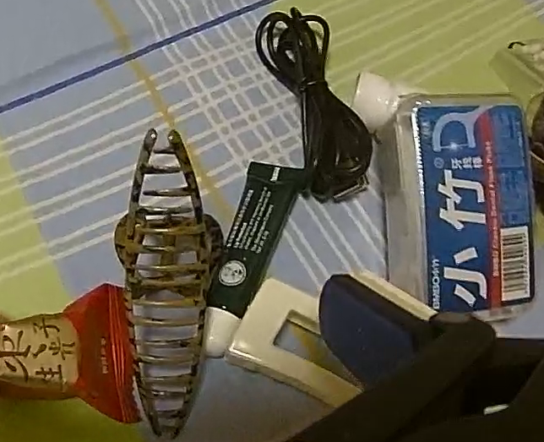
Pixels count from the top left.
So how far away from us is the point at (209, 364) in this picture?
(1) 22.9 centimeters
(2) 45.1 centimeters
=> 1
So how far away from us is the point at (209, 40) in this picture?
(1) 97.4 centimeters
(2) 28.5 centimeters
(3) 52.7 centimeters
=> 2
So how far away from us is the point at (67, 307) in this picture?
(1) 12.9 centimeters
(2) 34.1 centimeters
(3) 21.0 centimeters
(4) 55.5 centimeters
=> 3
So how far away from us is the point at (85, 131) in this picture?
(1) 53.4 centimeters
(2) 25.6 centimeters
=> 2
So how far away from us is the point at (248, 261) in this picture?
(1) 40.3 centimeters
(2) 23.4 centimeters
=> 2
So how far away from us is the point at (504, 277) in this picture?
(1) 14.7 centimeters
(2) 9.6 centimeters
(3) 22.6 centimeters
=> 3
